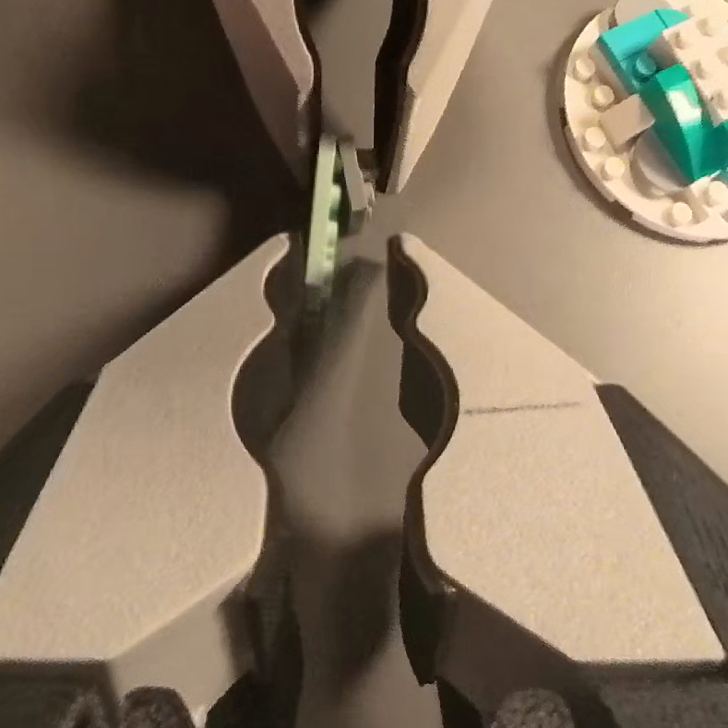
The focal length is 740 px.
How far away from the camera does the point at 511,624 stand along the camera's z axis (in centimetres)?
6.9

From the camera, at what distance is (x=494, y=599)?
7.1 cm

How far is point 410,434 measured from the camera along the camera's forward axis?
15.1 centimetres

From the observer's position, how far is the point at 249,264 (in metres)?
0.119

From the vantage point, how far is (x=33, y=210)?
0.148 meters

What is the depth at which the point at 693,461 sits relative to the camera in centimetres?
8.6

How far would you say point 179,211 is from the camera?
0.501 feet

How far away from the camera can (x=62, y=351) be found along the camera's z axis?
14.4cm
